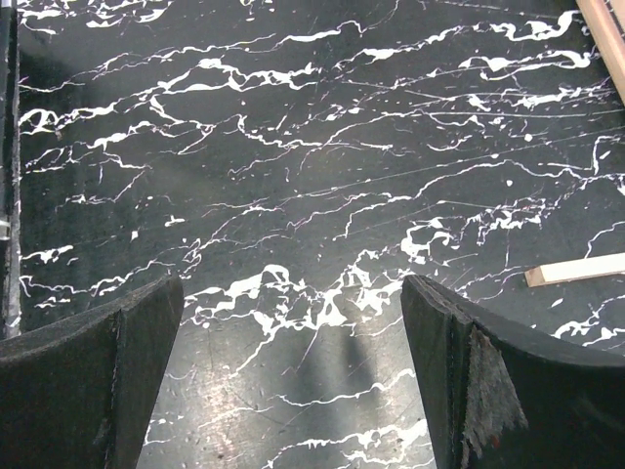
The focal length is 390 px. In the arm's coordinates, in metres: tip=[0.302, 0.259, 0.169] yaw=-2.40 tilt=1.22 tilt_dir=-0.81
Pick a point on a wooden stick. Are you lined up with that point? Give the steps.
Wooden stick: pixel (589, 268)
Going straight down, the gripper lands at: (304, 326)
Error right in the image ≈ 0.206 m
Error up in the image ≈ 0.037 m
Image right, in the arm's axes = (cos(yaw), sin(yaw)) = (cos(-2.40), sin(-2.40)) = (-0.737, -0.675)
Image up, in the arm's axes = (-sin(yaw), cos(yaw)) = (0.675, -0.737)
Move = error right × image right + error up × image up = 0.206 × (-0.737, -0.675) + 0.037 × (0.675, -0.737) = (-0.127, -0.166) m
Target = tip + move = (0.302, 0.259) + (-0.127, -0.166) = (0.175, 0.093) m
Length of the move = √((-0.127)² + (-0.166)²) = 0.209 m
Lined up (within 0.02 m)? 0.209 ≥ 0.02, so no
